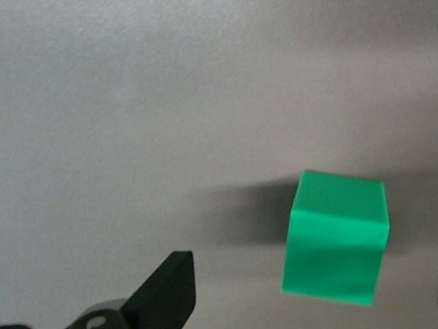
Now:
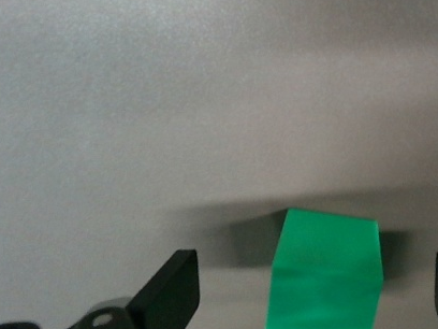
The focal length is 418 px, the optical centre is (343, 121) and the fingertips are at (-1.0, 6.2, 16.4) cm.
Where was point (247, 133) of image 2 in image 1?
[265, 120]
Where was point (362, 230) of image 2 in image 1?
[370, 189]
